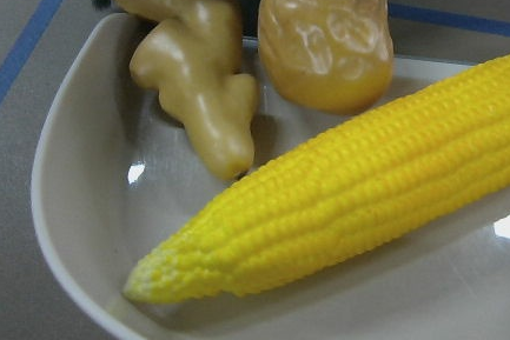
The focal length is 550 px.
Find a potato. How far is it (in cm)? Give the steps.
Pixel: (324, 19)
Edge pixels: (258, 22), (388, 22)
Apparent size = 388 - 258 = 130 px
True size ≈ 5.0 cm
Depth = focal length * true size / apparent size = 550 * 5.0 / 130 = 21.2 cm
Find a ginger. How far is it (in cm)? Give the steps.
Pixel: (194, 67)
Edge pixels: (134, 80), (240, 57)
Apparent size = sqrt((240 - 134)^2 + (80 - 57)^2) = 108 px
True size ≈ 4.5 cm
Depth = focal length * true size / apparent size = 550 * 4.5 / 108 = 22.9 cm
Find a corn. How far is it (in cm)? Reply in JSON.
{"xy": [383, 180], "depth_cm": 18.7}
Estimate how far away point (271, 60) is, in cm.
20.7
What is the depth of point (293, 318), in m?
0.204
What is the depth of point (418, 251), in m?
0.220
